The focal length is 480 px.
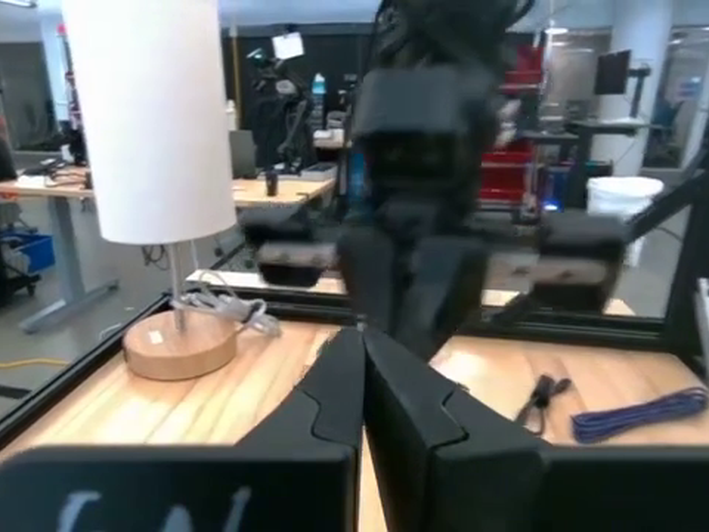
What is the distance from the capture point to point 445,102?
0.209 m

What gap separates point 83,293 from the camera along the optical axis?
2734 mm

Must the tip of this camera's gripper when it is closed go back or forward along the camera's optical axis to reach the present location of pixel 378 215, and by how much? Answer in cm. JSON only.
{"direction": "forward", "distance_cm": 13.1}

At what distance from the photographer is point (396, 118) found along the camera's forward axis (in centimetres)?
21.0

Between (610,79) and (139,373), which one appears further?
(610,79)

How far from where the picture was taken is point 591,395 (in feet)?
1.841

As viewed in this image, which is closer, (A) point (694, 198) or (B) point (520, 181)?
(A) point (694, 198)

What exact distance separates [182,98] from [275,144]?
269.3cm

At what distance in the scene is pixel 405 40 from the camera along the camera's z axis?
0.802 feet

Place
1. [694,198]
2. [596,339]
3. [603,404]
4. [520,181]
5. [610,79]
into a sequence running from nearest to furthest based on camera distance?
[603,404] → [694,198] → [596,339] → [610,79] → [520,181]

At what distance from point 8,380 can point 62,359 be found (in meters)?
0.238

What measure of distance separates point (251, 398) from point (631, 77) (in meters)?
3.898

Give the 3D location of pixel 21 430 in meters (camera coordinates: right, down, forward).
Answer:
(-0.338, 0.167, 0.455)

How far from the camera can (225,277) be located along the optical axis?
0.872 m

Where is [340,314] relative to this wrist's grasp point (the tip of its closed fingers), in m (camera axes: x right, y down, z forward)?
(-0.024, 0.051, 0.600)

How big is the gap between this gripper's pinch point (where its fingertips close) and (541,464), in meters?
0.073

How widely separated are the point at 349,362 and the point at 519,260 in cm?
16.8

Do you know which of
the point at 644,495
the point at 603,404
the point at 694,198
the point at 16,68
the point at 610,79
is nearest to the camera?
the point at 644,495

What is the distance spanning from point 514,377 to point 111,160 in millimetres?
520

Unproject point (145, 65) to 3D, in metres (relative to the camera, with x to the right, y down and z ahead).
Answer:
(-0.203, -0.194, 0.449)

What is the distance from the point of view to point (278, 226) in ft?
0.838

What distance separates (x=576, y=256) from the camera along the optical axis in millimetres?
222

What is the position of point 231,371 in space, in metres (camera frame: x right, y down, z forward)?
(-0.153, 0.130, 0.579)

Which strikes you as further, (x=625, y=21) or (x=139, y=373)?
(x=625, y=21)

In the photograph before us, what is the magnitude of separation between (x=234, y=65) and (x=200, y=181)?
4.207 m

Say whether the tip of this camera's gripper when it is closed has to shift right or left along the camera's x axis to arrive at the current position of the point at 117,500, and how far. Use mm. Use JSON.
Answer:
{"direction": "left", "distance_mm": 20}

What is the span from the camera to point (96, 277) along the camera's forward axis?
3.064 meters
